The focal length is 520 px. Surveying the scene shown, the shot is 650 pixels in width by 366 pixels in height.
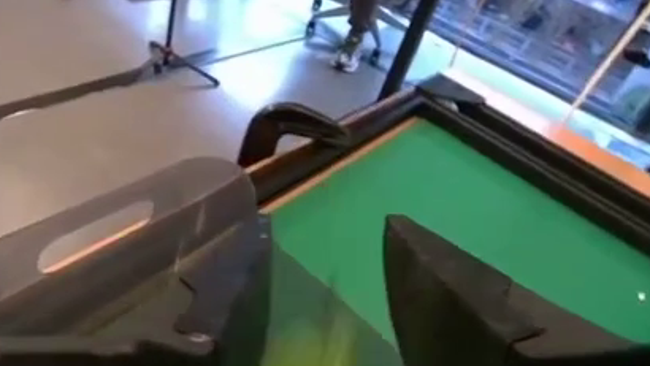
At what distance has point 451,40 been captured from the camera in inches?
122.02

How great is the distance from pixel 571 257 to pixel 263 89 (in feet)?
5.981

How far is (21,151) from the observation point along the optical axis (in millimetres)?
1462

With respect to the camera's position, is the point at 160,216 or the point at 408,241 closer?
the point at 408,241

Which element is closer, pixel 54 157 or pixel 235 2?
pixel 54 157

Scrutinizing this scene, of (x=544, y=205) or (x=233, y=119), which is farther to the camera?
(x=233, y=119)

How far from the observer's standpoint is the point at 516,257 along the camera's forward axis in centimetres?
39.9

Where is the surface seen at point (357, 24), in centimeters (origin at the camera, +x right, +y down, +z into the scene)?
(14.2, -71.0, 227.1)

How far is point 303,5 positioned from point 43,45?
1516 millimetres

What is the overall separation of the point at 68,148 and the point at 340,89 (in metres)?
1.205

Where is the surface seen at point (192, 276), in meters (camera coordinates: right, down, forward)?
(-0.020, 0.014, 0.075)

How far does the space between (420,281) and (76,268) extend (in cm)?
18.2

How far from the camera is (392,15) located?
251.9 cm

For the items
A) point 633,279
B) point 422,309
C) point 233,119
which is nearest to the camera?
point 422,309

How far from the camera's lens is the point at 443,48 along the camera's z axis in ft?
9.752

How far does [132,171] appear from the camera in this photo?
153.8 cm

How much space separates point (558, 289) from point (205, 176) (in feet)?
0.894

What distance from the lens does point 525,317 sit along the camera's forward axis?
0.068 m

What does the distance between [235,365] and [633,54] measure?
0.925 m

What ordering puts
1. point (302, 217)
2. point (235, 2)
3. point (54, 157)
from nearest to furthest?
point (302, 217)
point (54, 157)
point (235, 2)

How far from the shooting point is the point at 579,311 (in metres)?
0.374

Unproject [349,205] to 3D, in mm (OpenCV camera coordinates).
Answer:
(17, 16, 386)

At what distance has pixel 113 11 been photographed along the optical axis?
7.419ft
